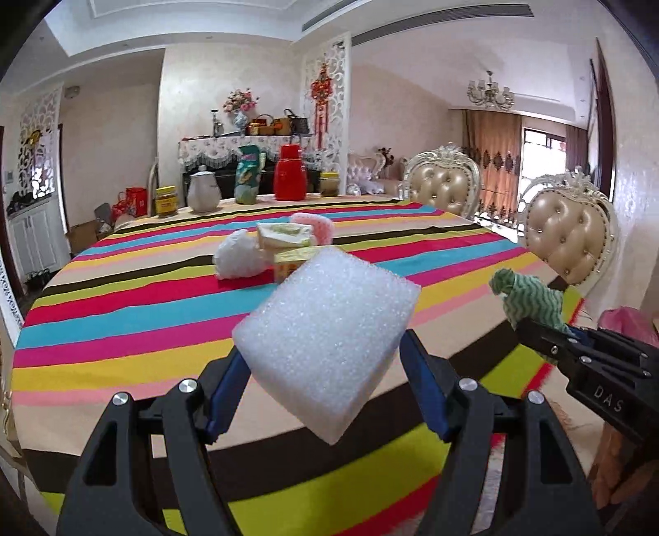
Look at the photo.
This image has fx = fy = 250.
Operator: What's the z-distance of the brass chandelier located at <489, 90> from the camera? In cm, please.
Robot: Roughly 244.9 cm.
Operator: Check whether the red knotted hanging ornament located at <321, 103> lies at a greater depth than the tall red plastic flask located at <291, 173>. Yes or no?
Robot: yes
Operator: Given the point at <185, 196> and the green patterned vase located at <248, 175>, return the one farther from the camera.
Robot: The farther one is the point at <185, 196>.
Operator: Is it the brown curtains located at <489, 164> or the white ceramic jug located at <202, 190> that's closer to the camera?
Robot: The white ceramic jug, by the look of it.
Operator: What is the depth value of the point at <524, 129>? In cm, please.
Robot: Close to 336.9 cm.
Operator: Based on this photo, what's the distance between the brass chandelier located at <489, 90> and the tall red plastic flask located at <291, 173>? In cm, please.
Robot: Straight line: 369.6 cm.
